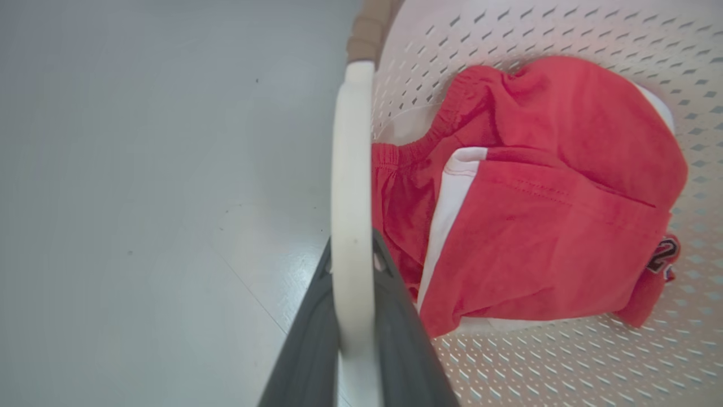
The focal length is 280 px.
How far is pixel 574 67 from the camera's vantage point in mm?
167

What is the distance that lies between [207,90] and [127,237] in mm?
129

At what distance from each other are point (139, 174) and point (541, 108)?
0.284 meters

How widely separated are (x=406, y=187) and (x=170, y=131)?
0.185m

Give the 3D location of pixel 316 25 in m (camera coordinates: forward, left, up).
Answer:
(0.207, 0.033, 0.145)

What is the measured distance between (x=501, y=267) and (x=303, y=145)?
0.162m

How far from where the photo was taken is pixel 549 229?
160 millimetres

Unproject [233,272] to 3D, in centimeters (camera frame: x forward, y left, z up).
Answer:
(21.3, 9.8, -4.4)

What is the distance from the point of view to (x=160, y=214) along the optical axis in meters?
0.209

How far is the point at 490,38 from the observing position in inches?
6.21

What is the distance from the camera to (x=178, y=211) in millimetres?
210

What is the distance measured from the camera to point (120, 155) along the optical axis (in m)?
0.207

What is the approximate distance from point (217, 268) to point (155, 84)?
0.150 m

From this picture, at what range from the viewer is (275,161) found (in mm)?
211

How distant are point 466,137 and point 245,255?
181mm

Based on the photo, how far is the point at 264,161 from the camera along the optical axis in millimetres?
211

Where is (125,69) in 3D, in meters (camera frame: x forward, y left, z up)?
(0.206, 0.182, 0.114)

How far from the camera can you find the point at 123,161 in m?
0.207
